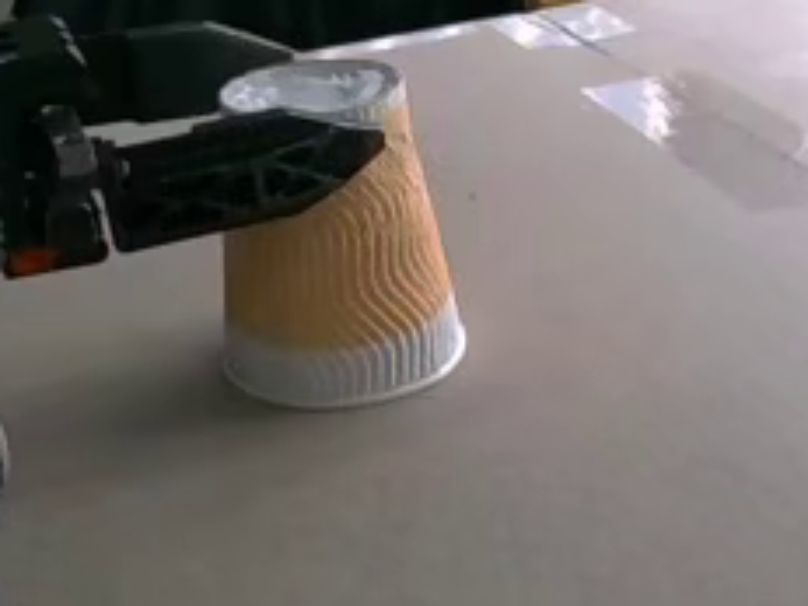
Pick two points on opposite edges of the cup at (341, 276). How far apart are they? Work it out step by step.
Real span ~ 9.8 cm
Endpoints: (336, 60), (345, 403)
Span in pixels = sqrt((345 - 336)**2 + (403 - 60)**2) = 343 px
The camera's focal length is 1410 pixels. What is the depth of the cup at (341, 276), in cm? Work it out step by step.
Distance = focal length * real span / span in pixels = 1410 * 9.8 / 343 = 40.3 cm
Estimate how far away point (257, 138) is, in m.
0.360
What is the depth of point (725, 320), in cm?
44.0
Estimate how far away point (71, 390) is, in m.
0.435
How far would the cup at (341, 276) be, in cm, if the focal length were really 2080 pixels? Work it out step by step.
Distance = focal length * real span / span in pixels = 2080 * 9.8 / 343 = 59.4 cm
